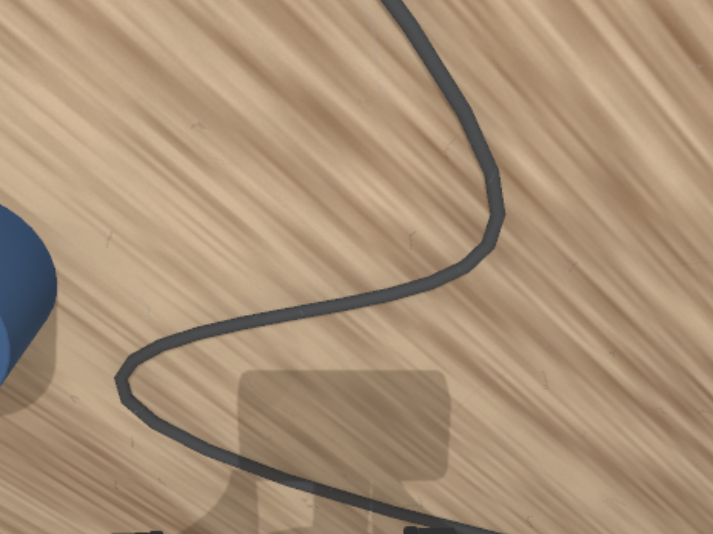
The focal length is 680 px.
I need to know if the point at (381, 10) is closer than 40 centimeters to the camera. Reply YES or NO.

YES.

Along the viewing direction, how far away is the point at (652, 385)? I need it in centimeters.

Approximately 26.3 centimeters.

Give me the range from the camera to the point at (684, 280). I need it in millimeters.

I'd estimate 242 millimeters.

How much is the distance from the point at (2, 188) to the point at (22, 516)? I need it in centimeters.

Estimated: 14.8 centimeters.

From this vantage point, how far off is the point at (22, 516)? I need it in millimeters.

Estimated at 283 millimeters.

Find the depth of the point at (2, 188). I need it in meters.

The depth is 0.215 meters.

